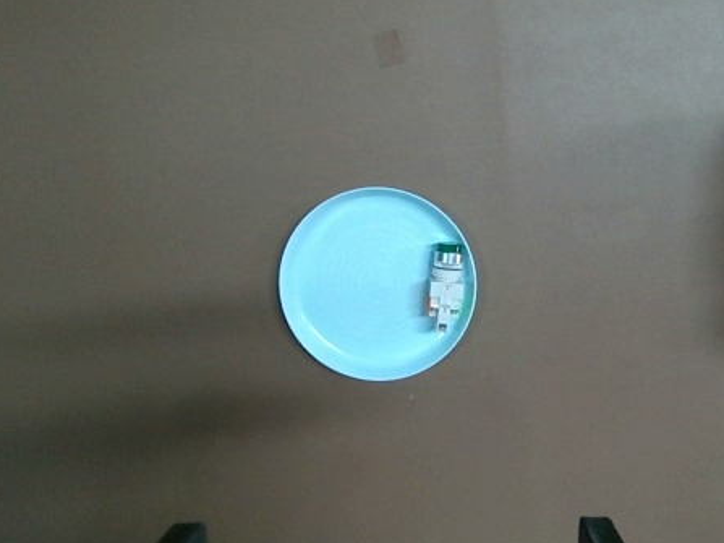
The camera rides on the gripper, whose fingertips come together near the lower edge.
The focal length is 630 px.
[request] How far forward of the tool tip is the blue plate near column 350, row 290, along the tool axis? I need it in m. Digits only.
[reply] 0.437
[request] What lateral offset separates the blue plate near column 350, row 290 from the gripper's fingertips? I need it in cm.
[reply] left: 7.1
